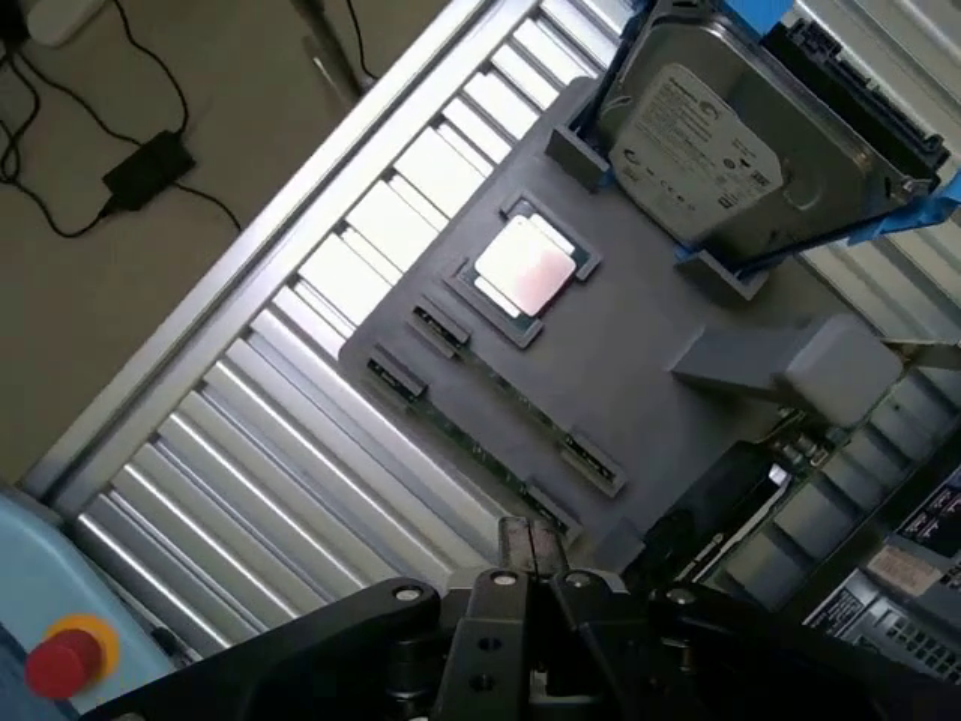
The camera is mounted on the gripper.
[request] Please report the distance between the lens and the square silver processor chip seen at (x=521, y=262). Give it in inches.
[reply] The square silver processor chip seen at (x=521, y=262) appears at a camera distance of 12.1 in.
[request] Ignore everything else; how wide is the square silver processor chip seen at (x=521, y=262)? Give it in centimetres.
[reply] From the image, the width of the square silver processor chip seen at (x=521, y=262) is estimated at 4.3 cm.
